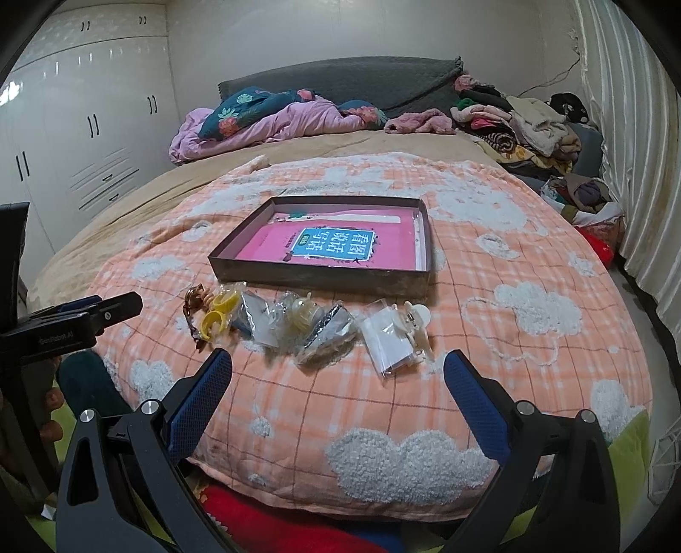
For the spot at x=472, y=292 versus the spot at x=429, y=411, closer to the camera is the spot at x=429, y=411.
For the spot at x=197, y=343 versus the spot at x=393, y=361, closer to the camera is the spot at x=393, y=361.
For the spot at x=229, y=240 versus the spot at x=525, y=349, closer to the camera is the spot at x=525, y=349.
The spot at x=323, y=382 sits 24.0 centimetres from the camera.
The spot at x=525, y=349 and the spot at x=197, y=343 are 38.9 centimetres apart.
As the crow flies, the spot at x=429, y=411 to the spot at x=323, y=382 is 10.5 centimetres.
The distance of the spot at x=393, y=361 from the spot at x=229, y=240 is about 31.5 centimetres.
